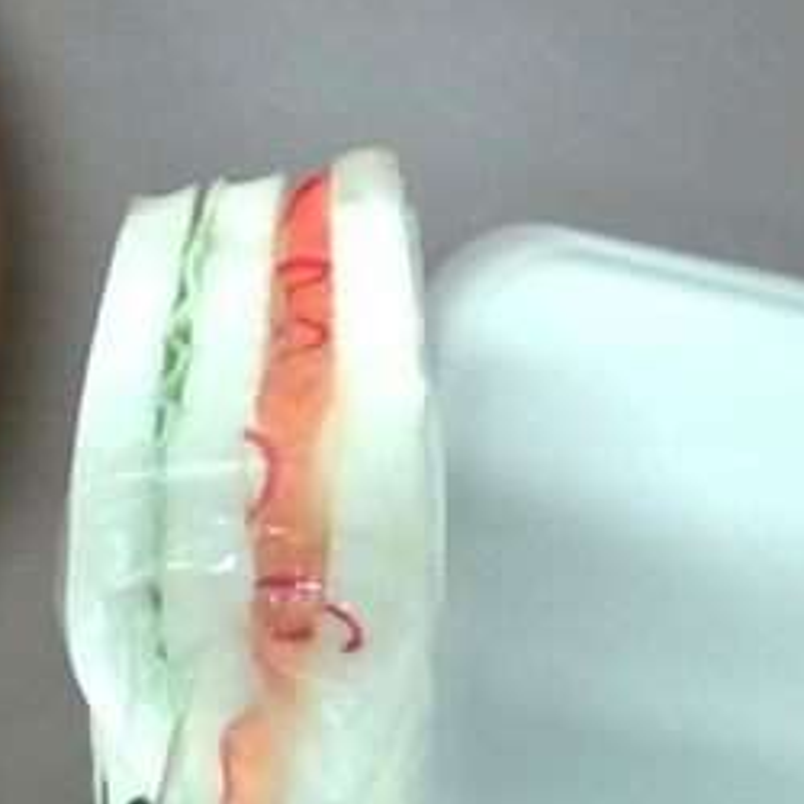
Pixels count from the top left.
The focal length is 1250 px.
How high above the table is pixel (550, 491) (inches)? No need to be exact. 0 inches
